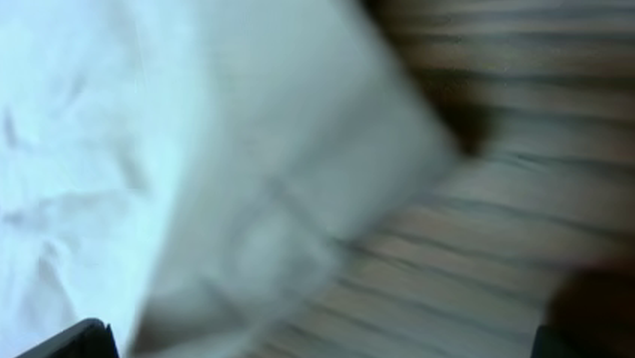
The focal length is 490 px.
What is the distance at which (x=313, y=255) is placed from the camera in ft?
0.412

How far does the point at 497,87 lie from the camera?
9.9 centimetres

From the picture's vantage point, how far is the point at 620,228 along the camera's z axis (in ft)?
0.300

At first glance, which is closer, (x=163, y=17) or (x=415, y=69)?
(x=415, y=69)

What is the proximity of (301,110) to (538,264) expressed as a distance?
64 mm

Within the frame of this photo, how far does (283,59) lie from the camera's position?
0.121 meters

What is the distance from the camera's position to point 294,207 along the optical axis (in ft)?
0.412

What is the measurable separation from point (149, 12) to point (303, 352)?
0.104 m

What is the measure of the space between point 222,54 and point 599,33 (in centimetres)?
8.8

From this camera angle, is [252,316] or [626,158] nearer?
[626,158]

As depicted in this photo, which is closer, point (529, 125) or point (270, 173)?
point (529, 125)

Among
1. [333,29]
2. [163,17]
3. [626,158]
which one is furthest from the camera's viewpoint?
[163,17]

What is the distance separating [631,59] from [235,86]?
0.292ft

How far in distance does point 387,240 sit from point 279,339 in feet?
0.147

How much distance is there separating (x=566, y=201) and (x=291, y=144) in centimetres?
6.4

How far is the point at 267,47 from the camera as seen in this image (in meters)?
0.123

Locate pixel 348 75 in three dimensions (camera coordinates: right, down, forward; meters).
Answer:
(0.007, -0.024, 0.113)

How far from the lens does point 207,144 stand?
5.27 inches

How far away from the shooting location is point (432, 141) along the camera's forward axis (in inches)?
4.20

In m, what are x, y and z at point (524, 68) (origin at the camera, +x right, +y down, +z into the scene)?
(0.041, -0.022, 0.095)

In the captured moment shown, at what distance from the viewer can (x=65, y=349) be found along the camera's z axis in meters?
0.079

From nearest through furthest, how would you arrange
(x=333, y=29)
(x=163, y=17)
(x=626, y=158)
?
(x=626, y=158), (x=333, y=29), (x=163, y=17)

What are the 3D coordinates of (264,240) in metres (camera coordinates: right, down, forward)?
(-0.014, 0.016, 0.131)
